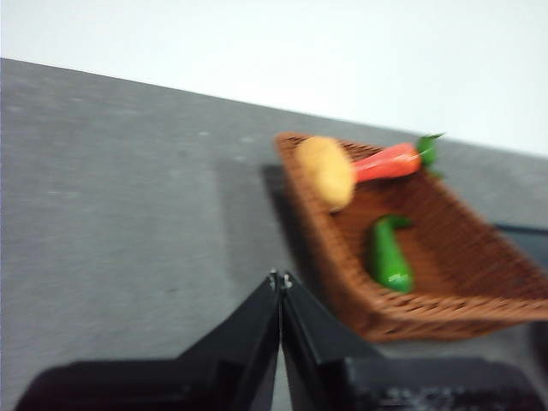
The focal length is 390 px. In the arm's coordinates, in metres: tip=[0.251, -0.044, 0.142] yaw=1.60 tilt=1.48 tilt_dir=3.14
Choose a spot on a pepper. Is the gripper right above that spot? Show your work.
Pepper: at (389, 256)
Going straight down, the gripper lands: below the picture
Gap right in the picture ~ 0.117 m
Gap up in the picture ~ 0.173 m
Picture right, in the arm's axes = (cos(yaw), sin(yaw)) = (cos(1.60), sin(1.60)) = (-0.029, 1.000)
Picture up, in the arm's axes = (-sin(yaw), cos(yaw)) = (-1.000, -0.029)
Move = gap right * picture right + gap up * picture up = 0.117 * (-0.029, 1.000) + 0.173 * (-1.000, -0.029) = (-0.176, 0.112) m
Target = tip + move = (0.251, -0.044) + (-0.176, 0.112) = (0.075, 0.068) m
Length of the move = sqrt((-0.176)**2 + 0.112**2) = 0.209 m
Lined up (within 0.02 m)? 0.209 >= 0.02, so no
